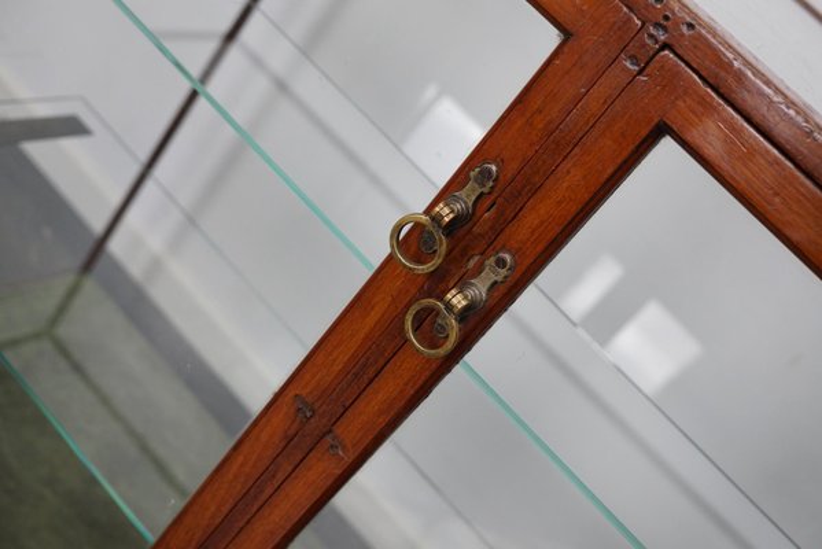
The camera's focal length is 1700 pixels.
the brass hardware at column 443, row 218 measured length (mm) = 70
